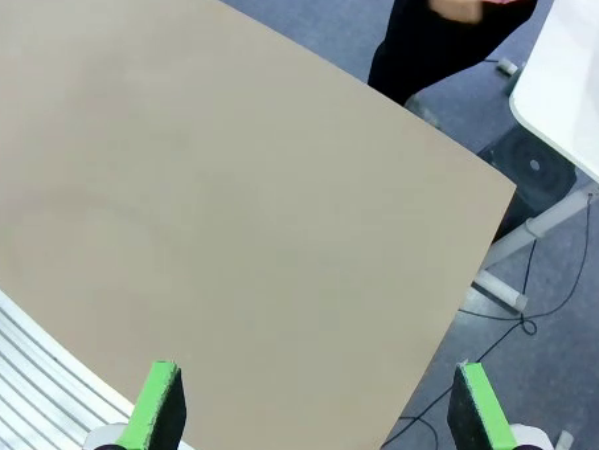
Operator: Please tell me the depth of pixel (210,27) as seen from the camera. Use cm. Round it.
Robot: It's about 77 cm away.
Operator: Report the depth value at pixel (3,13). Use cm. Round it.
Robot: It's roughly 75 cm from the lens.
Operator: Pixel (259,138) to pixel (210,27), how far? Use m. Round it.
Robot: I'd say 0.24 m.
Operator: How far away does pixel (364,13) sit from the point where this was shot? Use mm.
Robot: It's 1990 mm away.
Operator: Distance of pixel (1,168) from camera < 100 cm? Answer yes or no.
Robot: Yes
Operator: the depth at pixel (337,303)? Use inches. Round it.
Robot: Around 25 in.
